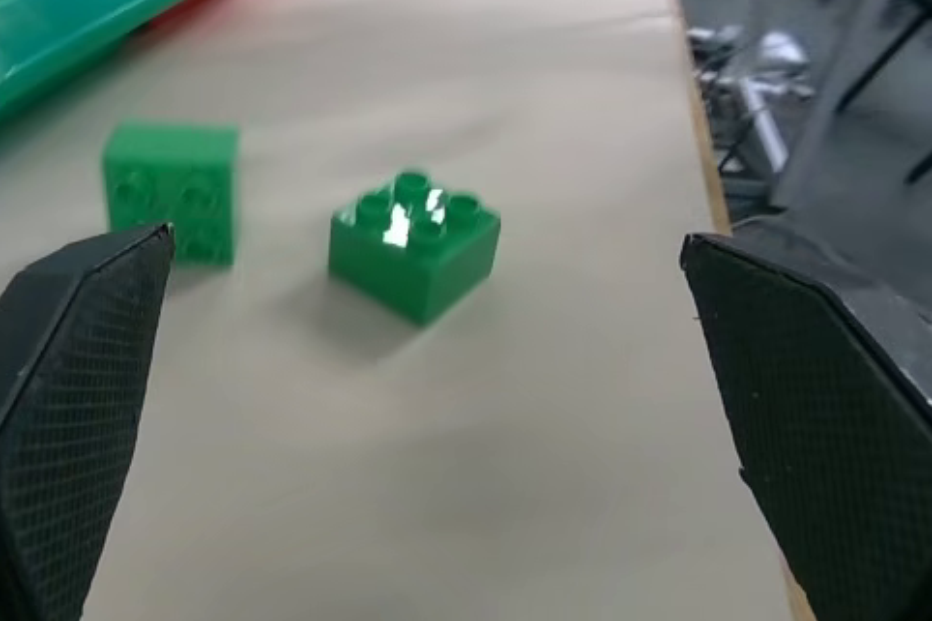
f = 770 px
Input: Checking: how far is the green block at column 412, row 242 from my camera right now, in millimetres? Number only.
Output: 183
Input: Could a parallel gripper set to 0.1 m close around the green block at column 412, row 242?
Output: Yes
